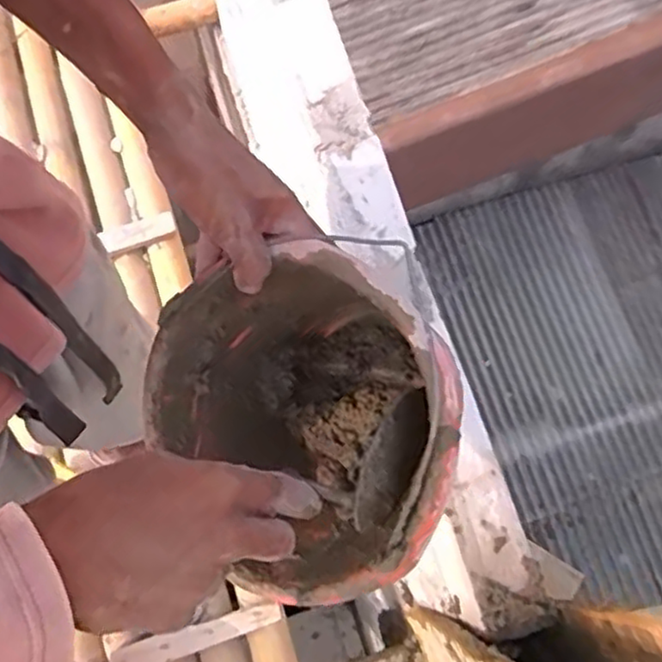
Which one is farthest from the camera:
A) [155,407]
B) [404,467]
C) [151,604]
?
[155,407]

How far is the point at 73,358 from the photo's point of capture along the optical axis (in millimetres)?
578

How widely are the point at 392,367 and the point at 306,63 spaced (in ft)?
1.50

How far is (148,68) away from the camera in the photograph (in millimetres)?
396

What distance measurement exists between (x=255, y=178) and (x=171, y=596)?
0.817 ft

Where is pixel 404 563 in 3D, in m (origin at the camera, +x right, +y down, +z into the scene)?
(0.046, 0.145, 0.426)

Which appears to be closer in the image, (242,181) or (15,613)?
(15,613)

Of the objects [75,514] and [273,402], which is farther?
[273,402]

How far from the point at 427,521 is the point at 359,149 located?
0.51m

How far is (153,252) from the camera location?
52.15 inches

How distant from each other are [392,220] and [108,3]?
1.509 ft

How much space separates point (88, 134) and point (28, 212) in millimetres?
1002

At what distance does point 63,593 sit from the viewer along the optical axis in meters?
0.30

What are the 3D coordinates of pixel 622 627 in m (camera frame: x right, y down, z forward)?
(0.240, 0.244, 0.563)

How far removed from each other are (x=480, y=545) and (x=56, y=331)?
476 millimetres

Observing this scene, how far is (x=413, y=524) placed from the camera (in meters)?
0.42

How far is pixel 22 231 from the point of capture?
0.47 meters

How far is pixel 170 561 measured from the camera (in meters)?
0.33

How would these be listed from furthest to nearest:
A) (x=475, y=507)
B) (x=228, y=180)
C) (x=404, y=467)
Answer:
(x=475, y=507) → (x=404, y=467) → (x=228, y=180)

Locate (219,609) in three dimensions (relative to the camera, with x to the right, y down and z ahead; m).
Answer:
(-0.185, 0.462, 1.136)

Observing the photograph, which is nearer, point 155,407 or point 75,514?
point 75,514

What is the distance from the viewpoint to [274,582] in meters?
0.48

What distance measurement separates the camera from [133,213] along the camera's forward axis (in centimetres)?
134.6
